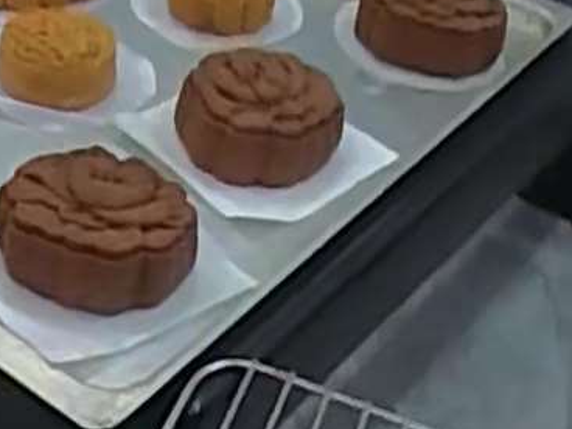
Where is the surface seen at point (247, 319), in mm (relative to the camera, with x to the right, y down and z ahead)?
(-15, 41, 463)

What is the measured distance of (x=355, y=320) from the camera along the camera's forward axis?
53.6 centimetres

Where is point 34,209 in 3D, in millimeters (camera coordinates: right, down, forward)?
(-98, -2, 448)

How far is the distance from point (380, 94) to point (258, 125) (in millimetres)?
110

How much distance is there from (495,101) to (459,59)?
36 mm

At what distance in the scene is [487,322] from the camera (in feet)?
5.688

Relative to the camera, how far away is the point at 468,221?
60.8 centimetres

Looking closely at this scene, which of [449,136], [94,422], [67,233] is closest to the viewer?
[94,422]

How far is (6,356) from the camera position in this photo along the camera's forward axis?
1.374 ft

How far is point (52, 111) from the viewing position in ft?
1.789

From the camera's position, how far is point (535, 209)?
187.6cm

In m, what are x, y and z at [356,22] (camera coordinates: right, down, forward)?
(0.039, -0.105, 0.641)

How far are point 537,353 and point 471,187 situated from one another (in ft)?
3.677

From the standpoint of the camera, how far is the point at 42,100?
0.546m

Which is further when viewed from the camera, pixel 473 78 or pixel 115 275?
pixel 473 78

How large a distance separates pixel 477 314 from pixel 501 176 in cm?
119.4

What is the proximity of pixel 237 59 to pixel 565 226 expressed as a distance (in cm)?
142.0

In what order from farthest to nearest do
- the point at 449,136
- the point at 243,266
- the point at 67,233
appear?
the point at 449,136
the point at 243,266
the point at 67,233

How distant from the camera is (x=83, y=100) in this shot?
54.8 centimetres

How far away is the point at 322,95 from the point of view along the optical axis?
1.825ft

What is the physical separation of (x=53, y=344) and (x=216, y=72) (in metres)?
0.177

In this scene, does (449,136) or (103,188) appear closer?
(103,188)

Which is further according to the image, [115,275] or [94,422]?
[115,275]
